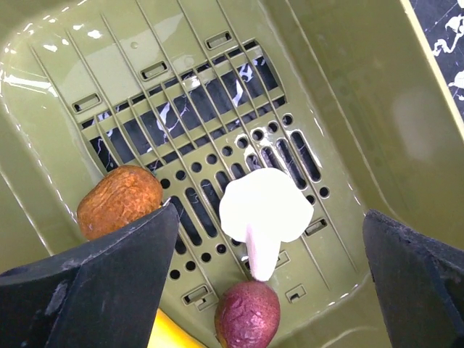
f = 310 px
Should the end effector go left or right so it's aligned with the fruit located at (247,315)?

I'd say left.

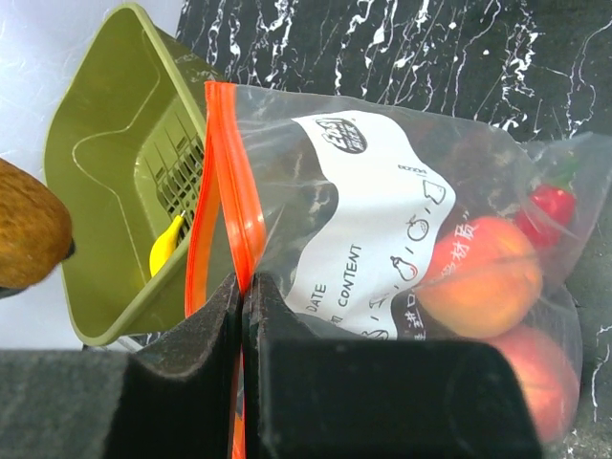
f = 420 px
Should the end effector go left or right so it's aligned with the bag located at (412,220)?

I'd say right.

